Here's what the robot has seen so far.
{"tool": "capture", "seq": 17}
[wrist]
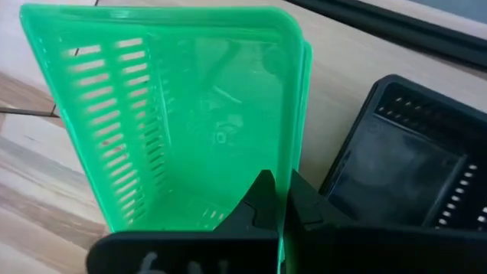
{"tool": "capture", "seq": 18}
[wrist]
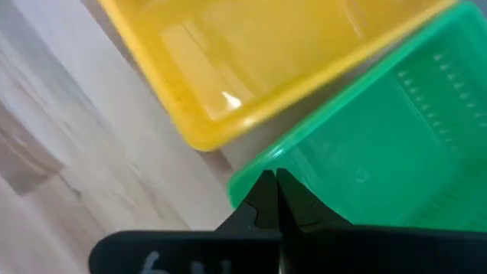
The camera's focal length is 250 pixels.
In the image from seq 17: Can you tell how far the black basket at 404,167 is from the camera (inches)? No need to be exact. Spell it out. nine inches
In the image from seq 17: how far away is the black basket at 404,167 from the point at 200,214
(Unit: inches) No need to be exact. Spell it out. seven inches
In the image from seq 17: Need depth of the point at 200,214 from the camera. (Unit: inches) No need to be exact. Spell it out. seven inches
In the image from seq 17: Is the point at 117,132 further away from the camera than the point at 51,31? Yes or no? yes
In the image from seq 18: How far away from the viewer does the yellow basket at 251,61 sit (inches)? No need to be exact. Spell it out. eight inches
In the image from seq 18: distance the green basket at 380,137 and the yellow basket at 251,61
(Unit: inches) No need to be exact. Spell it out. five inches
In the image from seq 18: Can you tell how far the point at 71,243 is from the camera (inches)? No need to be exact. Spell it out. eight inches
